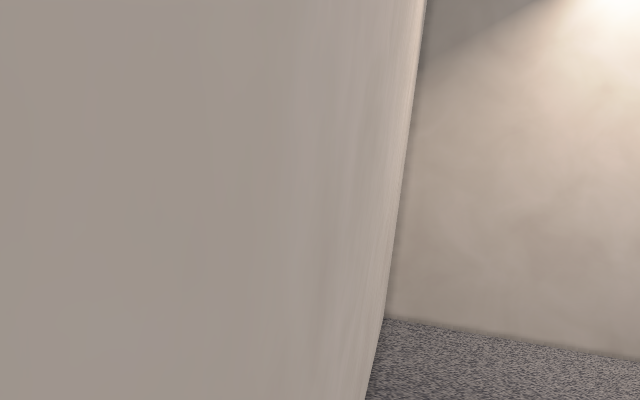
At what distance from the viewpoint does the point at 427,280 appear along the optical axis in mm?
2645

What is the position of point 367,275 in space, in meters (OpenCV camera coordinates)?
(0.084, 0.133, 0.894)

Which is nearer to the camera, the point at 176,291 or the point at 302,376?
the point at 176,291

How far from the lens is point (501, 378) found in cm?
197.2

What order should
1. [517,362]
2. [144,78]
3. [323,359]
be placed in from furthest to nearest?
1. [517,362]
2. [323,359]
3. [144,78]

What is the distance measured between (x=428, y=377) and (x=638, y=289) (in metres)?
1.31

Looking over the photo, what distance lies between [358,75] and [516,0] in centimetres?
250.9

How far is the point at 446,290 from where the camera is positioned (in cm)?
262.8

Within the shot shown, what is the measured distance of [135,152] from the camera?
10.3cm

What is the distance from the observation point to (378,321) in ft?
6.32

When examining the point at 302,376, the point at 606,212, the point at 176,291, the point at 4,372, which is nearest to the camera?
the point at 4,372

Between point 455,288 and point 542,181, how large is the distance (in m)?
0.69

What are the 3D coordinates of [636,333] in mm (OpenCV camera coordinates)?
(1544, 651, 2470)

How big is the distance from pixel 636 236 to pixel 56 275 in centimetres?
286.6

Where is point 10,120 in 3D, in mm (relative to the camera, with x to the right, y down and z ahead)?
(-43, -11, 71)

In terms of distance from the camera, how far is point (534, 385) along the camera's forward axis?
194.2 centimetres

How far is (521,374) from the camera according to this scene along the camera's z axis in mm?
2052

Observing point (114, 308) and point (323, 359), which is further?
point (323, 359)

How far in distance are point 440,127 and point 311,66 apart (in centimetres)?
248.0

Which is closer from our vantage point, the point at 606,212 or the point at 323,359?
the point at 323,359

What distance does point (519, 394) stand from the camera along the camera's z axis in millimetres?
1827

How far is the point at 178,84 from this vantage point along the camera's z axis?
0.384 feet

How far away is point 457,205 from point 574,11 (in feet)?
3.65
